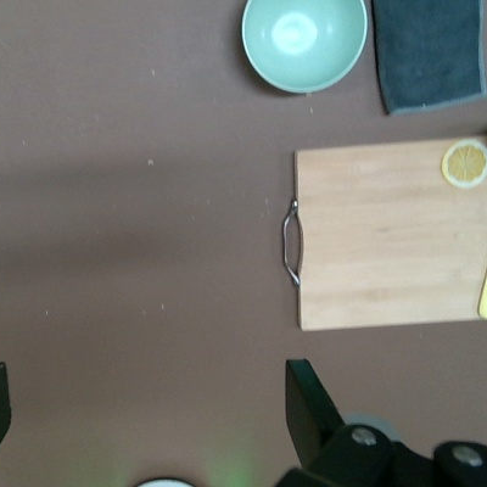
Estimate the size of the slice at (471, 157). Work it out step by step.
Actual span ~ 6.0 cm
Endpoints: (448, 182), (485, 144)
Apparent span = sqrt((485 - 448)**2 + (182 - 144)**2) = 53 px
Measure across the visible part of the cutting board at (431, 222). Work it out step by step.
Actual span ~ 23.8 cm
Endpoints: (426, 141), (437, 321)
Apparent span = sqrt((437 - 426)**2 + (321 - 141)**2) = 180 px
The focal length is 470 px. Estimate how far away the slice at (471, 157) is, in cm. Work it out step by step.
Distance = focal length * actual span / apparent span = 470 * 6.0 / 53 = 53.2 cm
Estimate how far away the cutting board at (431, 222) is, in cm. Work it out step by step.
Distance = focal length * actual span / apparent span = 470 * 23.8 / 180 = 62.1 cm
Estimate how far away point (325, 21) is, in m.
0.535
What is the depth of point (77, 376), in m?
0.651
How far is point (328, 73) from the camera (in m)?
0.528
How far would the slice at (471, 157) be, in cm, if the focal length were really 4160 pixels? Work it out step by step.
Distance = focal length * actual span / apparent span = 4160 * 6.0 / 53 = 470.9 cm
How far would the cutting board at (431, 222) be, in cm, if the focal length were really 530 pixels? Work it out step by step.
Distance = focal length * actual span / apparent span = 530 * 23.8 / 180 = 70.1 cm
